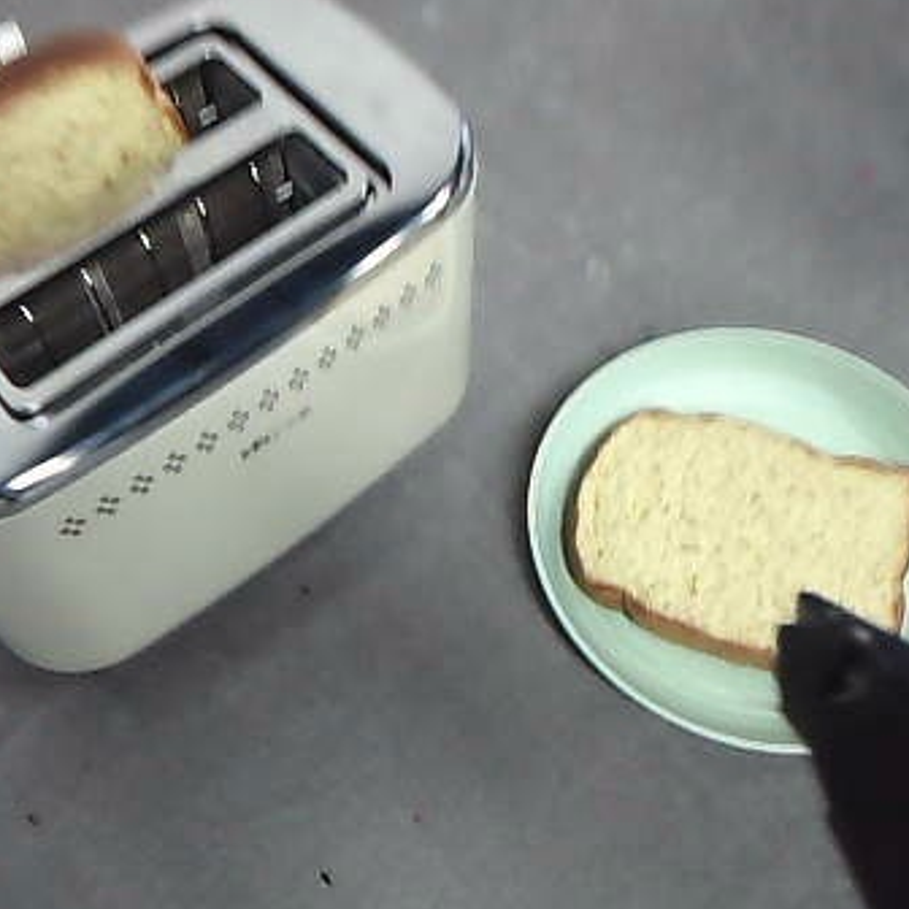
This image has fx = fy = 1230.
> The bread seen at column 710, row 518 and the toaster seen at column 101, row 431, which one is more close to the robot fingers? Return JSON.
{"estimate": "toaster"}
